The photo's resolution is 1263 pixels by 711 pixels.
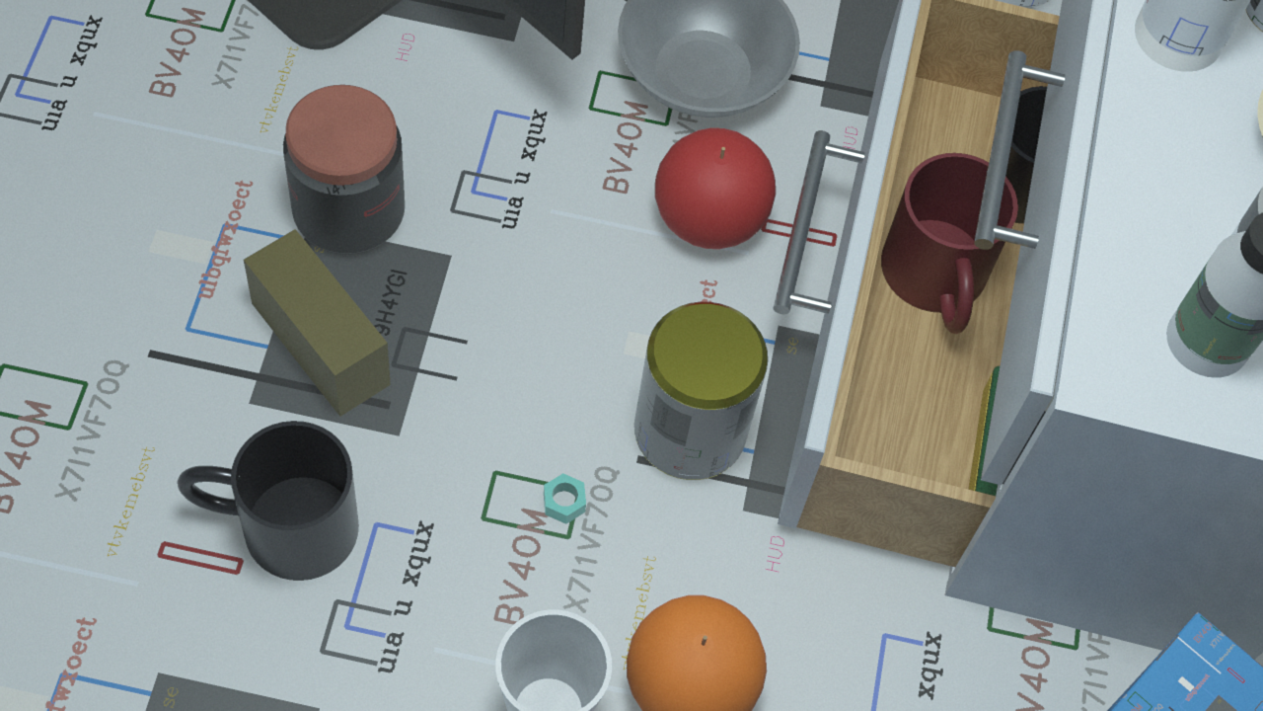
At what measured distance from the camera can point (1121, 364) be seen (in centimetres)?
102.0

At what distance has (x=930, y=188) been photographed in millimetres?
1311

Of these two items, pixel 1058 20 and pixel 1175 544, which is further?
pixel 1058 20

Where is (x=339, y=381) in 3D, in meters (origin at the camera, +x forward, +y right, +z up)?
(1.224, -0.183, -0.016)

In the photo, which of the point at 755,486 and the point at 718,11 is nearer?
the point at 755,486

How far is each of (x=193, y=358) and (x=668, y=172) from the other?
1.099ft

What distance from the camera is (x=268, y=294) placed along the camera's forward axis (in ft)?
4.073

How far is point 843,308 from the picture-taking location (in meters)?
1.185

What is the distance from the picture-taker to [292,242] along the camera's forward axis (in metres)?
1.256

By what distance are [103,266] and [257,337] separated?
117 mm

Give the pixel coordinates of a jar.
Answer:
[344, 169]

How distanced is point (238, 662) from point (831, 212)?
50.8cm

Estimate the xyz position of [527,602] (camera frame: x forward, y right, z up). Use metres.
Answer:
(1.212, -0.065, -0.153)

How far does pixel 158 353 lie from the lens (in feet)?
4.183

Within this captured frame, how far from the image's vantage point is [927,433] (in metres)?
1.275

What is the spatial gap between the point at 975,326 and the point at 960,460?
102 millimetres

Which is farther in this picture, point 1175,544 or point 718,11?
point 718,11

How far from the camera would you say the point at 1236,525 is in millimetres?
1066

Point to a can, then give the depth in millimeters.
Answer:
(699, 389), 1168 millimeters
